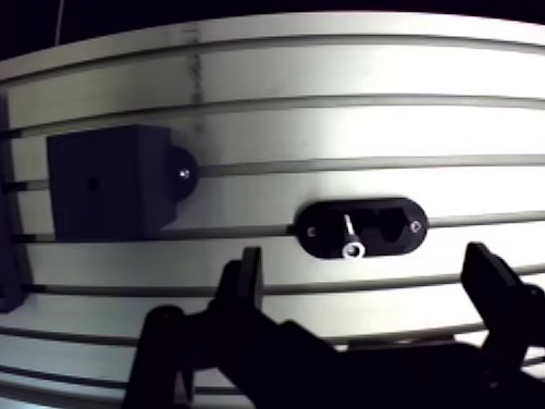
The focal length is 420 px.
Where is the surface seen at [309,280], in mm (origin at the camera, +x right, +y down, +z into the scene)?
(30, 62, 336)

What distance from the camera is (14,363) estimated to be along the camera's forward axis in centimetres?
37.1

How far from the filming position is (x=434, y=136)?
31.4cm

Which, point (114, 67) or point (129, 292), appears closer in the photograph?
point (114, 67)

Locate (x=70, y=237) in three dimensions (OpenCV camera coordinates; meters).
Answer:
(-0.143, 0.023, 0.269)

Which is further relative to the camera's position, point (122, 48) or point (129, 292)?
point (129, 292)

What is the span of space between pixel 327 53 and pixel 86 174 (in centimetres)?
20.1

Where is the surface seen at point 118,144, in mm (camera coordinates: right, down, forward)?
(-101, -40, 259)

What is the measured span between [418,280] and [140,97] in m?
0.277

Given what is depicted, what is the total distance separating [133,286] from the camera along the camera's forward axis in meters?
0.350

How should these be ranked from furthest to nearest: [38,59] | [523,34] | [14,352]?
[14,352], [38,59], [523,34]

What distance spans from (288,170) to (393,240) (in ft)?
0.325

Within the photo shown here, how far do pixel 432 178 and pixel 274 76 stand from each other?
0.490 feet

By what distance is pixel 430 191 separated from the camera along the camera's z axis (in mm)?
320

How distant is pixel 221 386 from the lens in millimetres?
359

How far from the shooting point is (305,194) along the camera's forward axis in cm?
32.7

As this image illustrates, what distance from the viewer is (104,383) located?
0.369m

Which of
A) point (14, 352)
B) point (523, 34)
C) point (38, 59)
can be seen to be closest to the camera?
point (523, 34)

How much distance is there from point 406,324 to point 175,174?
0.752ft

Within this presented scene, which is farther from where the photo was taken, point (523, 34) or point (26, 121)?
point (26, 121)

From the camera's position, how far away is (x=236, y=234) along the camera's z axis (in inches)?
13.47

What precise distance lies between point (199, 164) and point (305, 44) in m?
0.128

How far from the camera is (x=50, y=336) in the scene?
0.366 meters
